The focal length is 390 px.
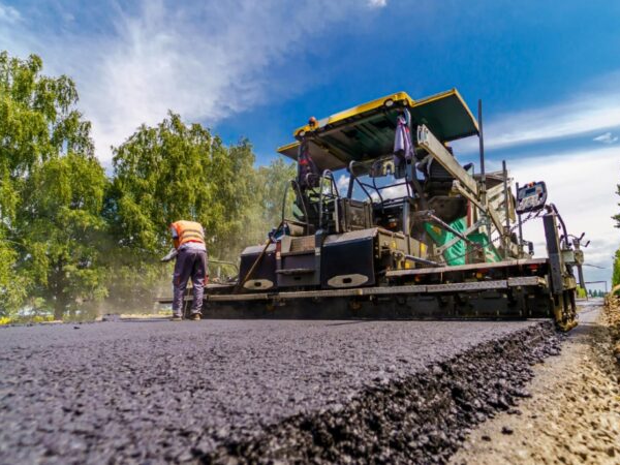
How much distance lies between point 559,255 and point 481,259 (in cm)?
184

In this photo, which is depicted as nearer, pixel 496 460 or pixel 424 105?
pixel 496 460

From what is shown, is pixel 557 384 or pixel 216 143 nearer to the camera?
pixel 557 384

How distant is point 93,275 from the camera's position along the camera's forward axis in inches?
633

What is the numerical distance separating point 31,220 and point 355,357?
58.8ft

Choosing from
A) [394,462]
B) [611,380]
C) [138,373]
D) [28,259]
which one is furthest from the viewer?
[28,259]

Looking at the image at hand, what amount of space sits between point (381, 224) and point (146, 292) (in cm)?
1667

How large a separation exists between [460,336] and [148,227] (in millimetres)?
16737

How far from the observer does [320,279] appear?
4878 mm

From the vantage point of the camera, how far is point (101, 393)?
1.14 m

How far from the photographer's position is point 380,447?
3.48 ft

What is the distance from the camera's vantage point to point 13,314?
14.6m

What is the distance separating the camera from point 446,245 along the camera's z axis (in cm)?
534

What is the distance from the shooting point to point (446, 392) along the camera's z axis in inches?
59.0

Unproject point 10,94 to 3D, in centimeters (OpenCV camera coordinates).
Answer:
(-1155, -535, 1579)

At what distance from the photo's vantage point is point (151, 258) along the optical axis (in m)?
17.7

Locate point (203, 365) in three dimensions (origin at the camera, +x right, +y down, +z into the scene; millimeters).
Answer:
(-414, 517, 1554)

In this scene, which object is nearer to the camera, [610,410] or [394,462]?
[394,462]

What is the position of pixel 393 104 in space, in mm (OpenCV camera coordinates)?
(1084, -1653, 5030)

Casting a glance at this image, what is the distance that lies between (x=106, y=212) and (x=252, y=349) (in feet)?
60.7

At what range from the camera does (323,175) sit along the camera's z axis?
5.13 meters

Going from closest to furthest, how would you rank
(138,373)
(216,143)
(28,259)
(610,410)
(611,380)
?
(138,373) → (610,410) → (611,380) → (28,259) → (216,143)

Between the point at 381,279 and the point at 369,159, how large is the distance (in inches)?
104
